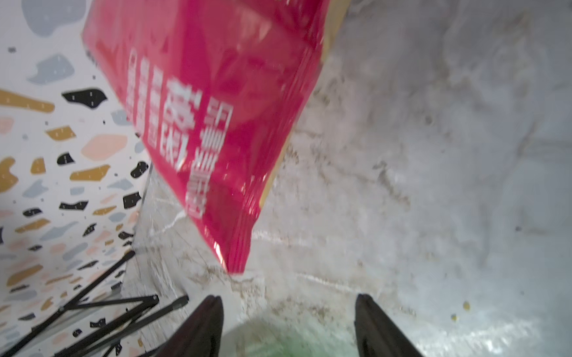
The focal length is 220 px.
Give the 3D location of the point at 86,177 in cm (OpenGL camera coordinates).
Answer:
(-34.5, 0.1, -38.3)

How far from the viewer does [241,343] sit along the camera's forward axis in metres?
0.330

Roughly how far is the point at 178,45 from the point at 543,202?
0.190 meters

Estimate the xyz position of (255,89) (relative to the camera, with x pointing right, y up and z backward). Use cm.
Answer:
(-1.4, 3.9, -10.3)

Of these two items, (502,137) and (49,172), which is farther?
(49,172)

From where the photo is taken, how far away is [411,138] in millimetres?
142

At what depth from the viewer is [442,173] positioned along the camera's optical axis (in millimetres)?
135

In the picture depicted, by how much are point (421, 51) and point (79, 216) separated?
599 millimetres

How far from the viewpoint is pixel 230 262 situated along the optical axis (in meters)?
0.125

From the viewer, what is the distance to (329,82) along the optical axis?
0.551 feet

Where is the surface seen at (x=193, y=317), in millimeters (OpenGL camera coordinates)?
(-33, -46, -78)

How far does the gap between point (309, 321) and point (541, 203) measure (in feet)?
0.681

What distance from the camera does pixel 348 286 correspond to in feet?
0.635

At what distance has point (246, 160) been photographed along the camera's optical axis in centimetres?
11.4

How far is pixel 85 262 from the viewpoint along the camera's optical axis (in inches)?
22.38

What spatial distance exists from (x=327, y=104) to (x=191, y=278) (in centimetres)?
36.8

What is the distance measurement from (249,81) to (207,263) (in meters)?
0.312

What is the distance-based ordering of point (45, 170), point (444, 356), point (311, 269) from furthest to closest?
point (45, 170), point (311, 269), point (444, 356)

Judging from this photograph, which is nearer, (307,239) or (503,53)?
(503,53)

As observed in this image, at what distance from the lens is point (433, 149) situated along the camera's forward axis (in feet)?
0.445

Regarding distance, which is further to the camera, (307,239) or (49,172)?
(49,172)

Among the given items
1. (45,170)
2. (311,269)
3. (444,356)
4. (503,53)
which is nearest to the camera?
(503,53)

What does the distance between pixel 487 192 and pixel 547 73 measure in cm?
5.8
